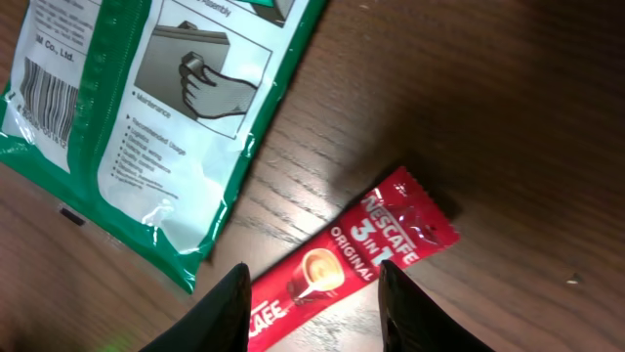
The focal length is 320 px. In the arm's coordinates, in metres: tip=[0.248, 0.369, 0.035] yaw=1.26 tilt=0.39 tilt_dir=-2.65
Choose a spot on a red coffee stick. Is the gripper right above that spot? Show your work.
Red coffee stick: at (394, 228)
Spot straight below the gripper: (333, 249)
Gap right in the picture ≈ 0.023 m
Gap up in the picture ≈ 0.011 m
Picture right, in the arm's axes = (cos(yaw), sin(yaw)) = (cos(1.26), sin(1.26)) = (0.306, 0.952)
Picture up, in the arm's axes = (-sin(yaw), cos(yaw)) = (-0.952, 0.306)
Move = gap right × picture right + gap up × picture up = 0.023 × (0.306, 0.952) + 0.011 × (-0.952, 0.306) = (-0.003, 0.025) m
New position = tip + move = (0.248, 0.369) + (-0.003, 0.025) = (0.245, 0.394) m
Length of the move = √((-0.003)² + 0.025²) = 0.025 m
Lined up (within 0.02 m)? 0.025 ≥ 0.02, so no
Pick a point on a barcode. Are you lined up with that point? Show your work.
Barcode: at (51, 96)
Spot straight below the gripper: (333, 249)
Gap right in the picture ≈ -0.135 m
Gap up in the picture ≈ 0.062 m
Picture right, in the arm's axes = (cos(yaw), sin(yaw)) = (cos(1.26), sin(1.26)) = (0.306, 0.952)
Picture up, in the arm's axes = (-sin(yaw), cos(yaw)) = (-0.952, 0.306)
Move = gap right × picture right + gap up × picture up = -0.135 × (0.306, 0.952) + 0.062 × (-0.952, 0.306) = (-0.100, -0.110) m
New position = tip + move = (0.248, 0.369) + (-0.100, -0.110) = (0.148, 0.259) m
Length of the move = √((-0.100)² + (-0.110)²) = 0.149 m
Lined up (within 0.02 m)? 0.149 ≥ 0.02, so no
